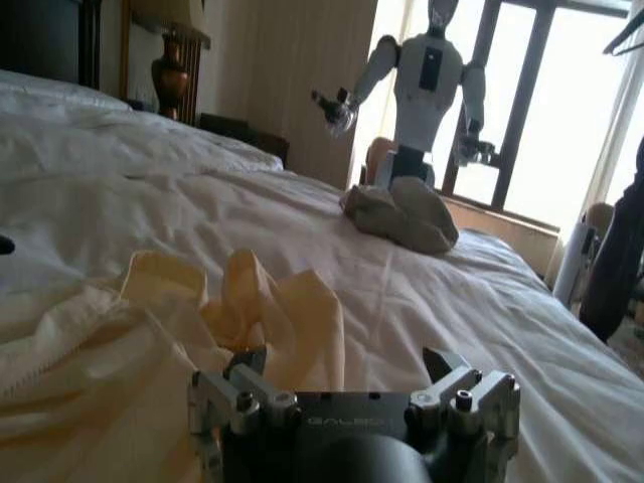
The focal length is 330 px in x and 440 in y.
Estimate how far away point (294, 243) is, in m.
0.625
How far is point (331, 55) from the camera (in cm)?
314.6
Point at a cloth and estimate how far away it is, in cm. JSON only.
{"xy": [417, 228], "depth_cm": 86.2}
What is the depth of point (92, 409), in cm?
21.1
